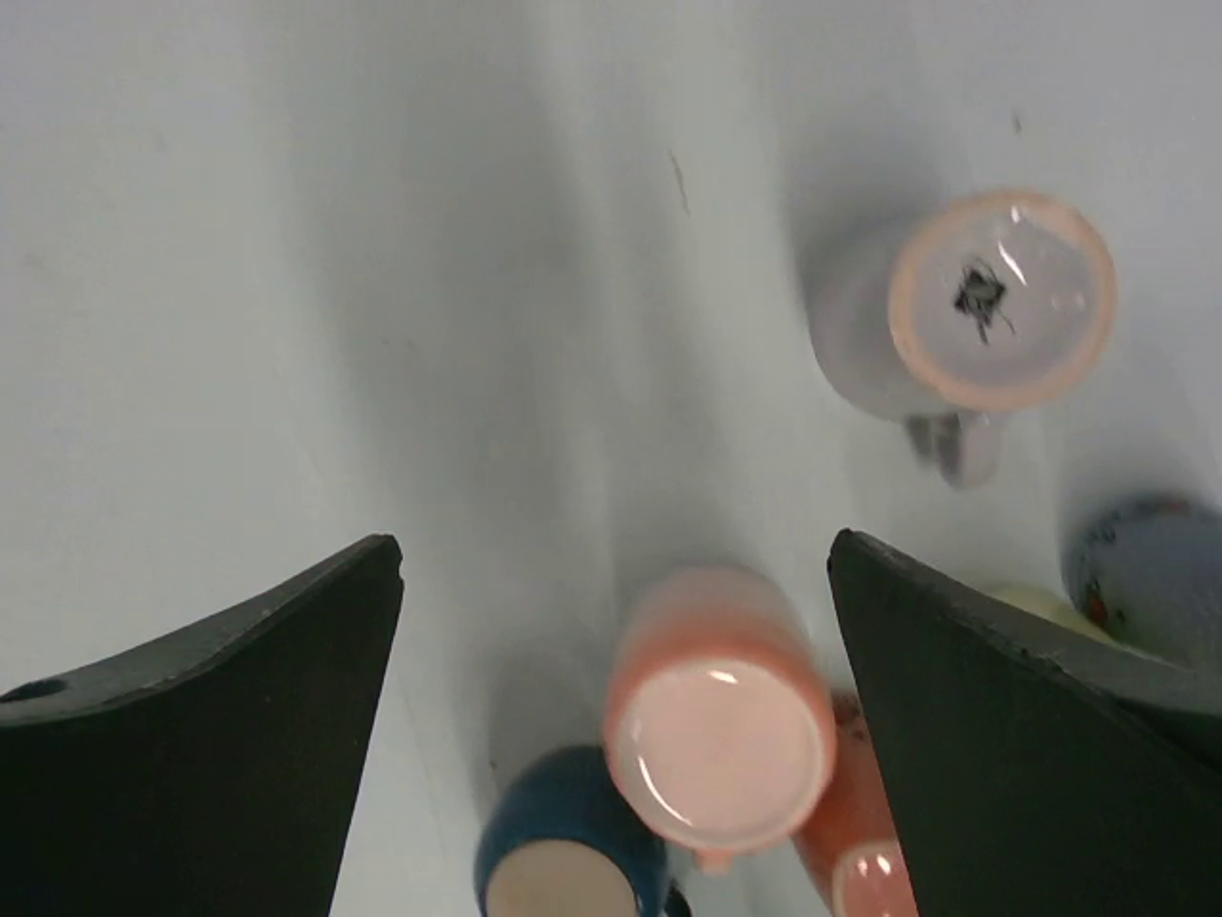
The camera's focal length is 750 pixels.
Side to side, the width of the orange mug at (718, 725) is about 3.1 inches.
